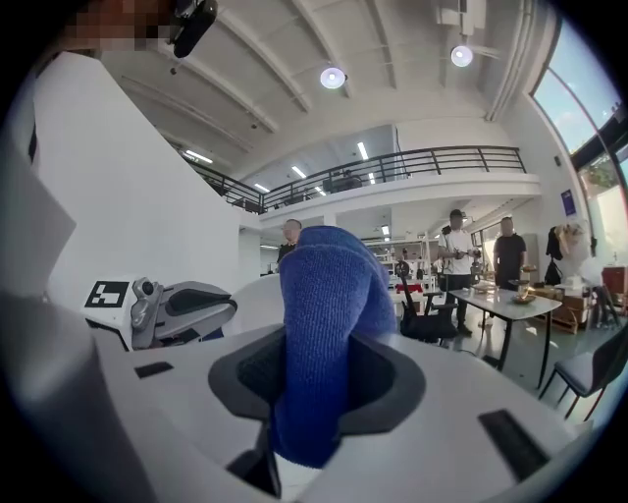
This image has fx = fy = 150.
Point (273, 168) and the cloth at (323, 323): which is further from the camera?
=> point (273, 168)
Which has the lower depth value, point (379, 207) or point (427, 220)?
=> point (379, 207)
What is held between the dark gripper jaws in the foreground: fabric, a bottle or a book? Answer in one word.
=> Fabric
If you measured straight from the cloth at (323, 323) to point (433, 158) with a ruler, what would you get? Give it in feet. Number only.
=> 13.6
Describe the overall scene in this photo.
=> A gripper holds a blue piece of fabric close to the camera, with white and grey robot parts around it. Behind it is a bright, high-ceilinged room with a railed upper level, hanging lights and large windows on the right. A few people are standing in the background near tables and chairs.
